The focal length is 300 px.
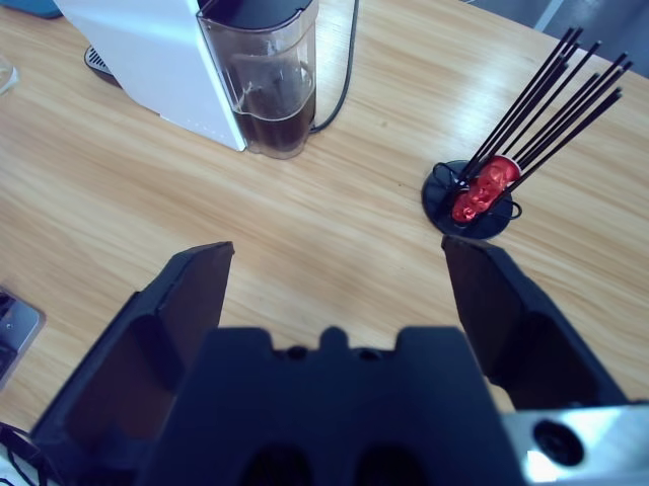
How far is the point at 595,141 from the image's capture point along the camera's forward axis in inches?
16.50

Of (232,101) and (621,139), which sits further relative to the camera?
(621,139)

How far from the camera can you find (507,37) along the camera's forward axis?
47.1 cm

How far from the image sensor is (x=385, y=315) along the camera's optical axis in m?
0.334

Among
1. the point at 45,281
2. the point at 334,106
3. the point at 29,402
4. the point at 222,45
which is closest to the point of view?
the point at 222,45

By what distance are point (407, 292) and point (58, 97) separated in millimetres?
534

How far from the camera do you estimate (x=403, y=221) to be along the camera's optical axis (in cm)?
36.9

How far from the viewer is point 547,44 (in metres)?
0.472

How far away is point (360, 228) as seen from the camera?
363 millimetres

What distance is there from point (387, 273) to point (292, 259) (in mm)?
111

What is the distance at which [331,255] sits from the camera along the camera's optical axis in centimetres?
35.2

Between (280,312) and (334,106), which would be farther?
(334,106)

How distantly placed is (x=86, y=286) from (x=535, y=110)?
62.1 cm

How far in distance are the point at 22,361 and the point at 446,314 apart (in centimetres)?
45.5

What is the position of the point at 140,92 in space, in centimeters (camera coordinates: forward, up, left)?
(36.5, 20.3, 23.6)

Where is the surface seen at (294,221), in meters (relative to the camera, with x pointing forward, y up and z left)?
(0.362, 0.044, 0.047)

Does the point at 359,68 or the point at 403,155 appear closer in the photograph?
the point at 403,155

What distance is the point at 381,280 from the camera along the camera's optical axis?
34.6cm

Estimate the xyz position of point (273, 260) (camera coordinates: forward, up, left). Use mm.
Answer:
(347, -3, 69)

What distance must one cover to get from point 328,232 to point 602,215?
0.357 m

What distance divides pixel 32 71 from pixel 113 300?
0.384 m

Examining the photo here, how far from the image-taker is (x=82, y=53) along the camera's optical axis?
0.426 metres

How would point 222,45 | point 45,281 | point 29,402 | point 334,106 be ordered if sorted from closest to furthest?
1. point 222,45
2. point 29,402
3. point 45,281
4. point 334,106
